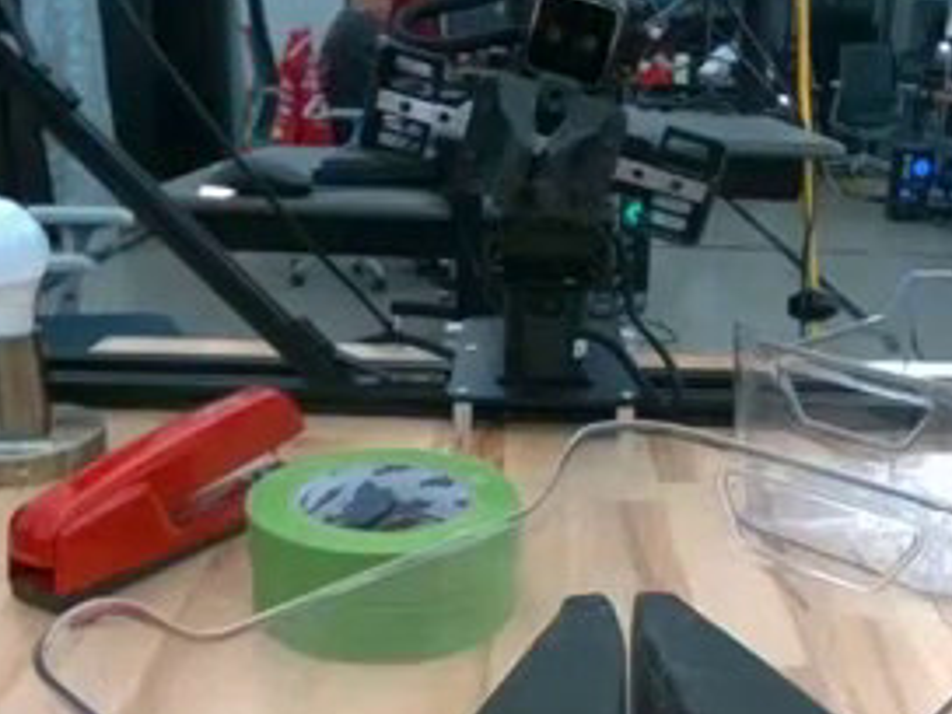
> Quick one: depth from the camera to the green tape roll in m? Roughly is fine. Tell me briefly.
0.50 metres from the camera.
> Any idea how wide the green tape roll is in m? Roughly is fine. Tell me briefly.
Close to 0.11 metres.
